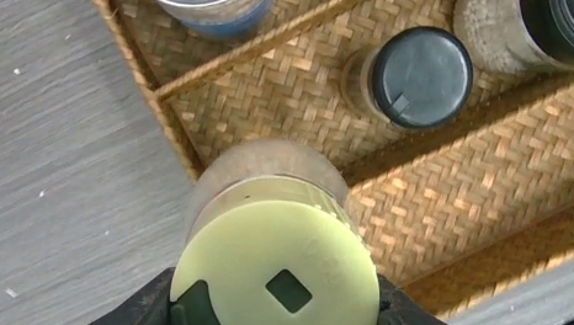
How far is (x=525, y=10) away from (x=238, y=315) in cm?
18.7

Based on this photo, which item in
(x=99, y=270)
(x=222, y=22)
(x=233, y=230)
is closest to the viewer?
(x=233, y=230)

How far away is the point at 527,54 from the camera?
0.832 feet

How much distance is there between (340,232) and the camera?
0.379 ft

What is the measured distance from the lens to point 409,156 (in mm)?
279

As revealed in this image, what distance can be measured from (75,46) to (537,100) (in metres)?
0.253

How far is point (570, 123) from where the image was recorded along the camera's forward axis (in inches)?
12.99

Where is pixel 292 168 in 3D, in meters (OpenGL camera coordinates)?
(0.002, -0.002, -0.164)

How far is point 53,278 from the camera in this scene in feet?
1.087

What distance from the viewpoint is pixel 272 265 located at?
0.115 meters

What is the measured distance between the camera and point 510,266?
0.295m

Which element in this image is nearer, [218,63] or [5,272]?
[218,63]

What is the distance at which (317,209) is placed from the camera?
0.377ft

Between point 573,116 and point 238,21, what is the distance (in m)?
0.221

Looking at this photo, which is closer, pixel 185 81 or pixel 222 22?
pixel 222 22

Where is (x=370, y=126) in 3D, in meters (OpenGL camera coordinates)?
(0.050, 0.021, -0.325)

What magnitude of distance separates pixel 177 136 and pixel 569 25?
0.592 ft

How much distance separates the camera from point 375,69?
21.8 cm

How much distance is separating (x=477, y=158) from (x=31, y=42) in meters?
0.274

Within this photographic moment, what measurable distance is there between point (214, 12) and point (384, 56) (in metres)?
0.068

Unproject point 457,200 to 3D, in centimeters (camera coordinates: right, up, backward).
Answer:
(10.7, -2.4, -33.4)

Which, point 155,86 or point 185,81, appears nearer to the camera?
point 185,81

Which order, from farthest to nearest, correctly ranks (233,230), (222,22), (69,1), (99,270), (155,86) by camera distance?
1. (99,270)
2. (69,1)
3. (155,86)
4. (222,22)
5. (233,230)
